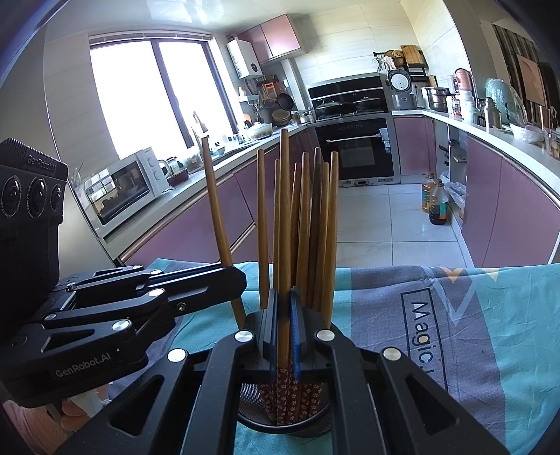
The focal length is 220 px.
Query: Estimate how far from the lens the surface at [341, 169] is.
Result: 207.2 centimeters
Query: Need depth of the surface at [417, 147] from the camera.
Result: 158.8 centimeters
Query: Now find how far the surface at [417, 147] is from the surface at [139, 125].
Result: 231.3 centimeters
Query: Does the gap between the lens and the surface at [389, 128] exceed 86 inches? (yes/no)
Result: no
